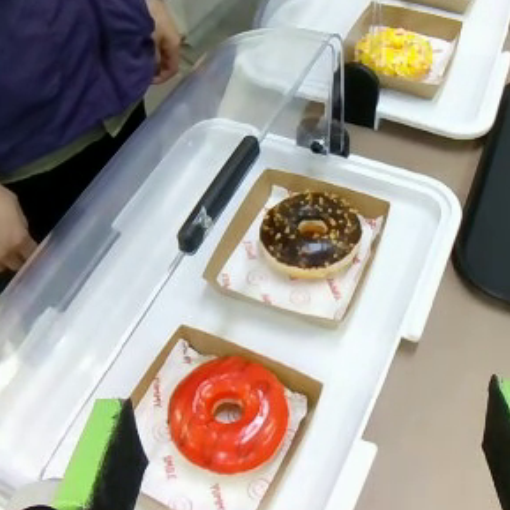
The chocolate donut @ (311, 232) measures 91 mm across.
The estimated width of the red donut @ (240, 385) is 88 mm.
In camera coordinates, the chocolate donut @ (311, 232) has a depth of 583 mm.
